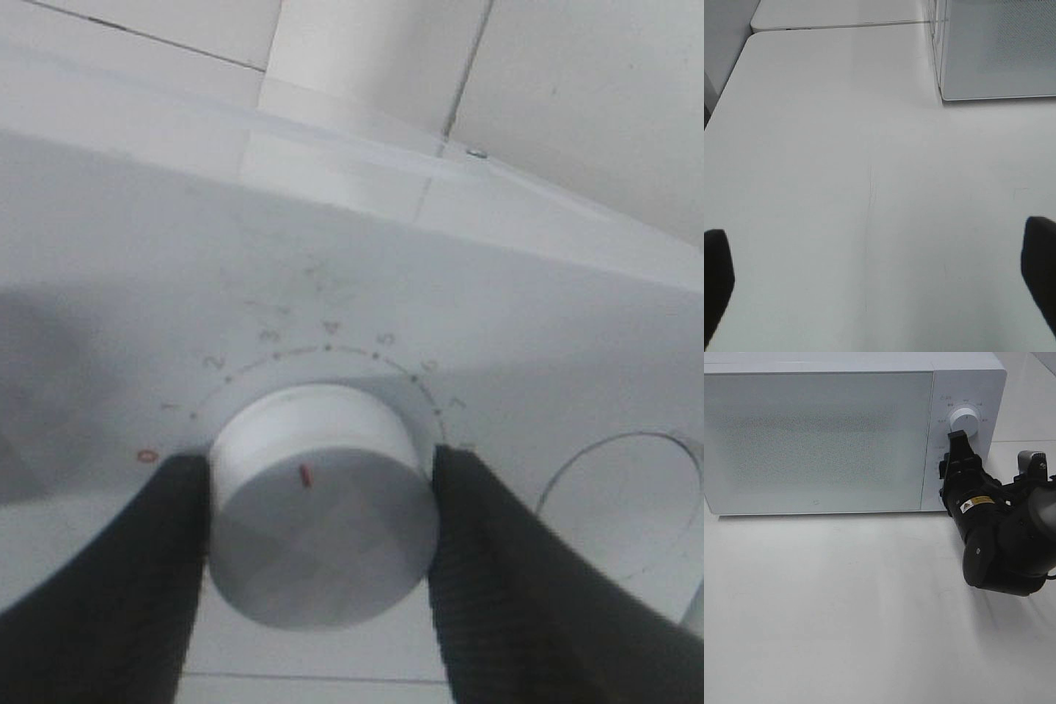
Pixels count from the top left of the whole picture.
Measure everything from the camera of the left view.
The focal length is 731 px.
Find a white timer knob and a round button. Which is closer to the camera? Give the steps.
White timer knob: pixel (317, 513), depth ≈ 10.7 cm
Round button: pixel (622, 508), depth ≈ 14.4 cm
Compare the depths: 10.7 < 14.4
Closer: white timer knob
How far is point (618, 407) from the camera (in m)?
0.134
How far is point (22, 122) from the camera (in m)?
0.102
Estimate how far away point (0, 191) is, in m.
0.100
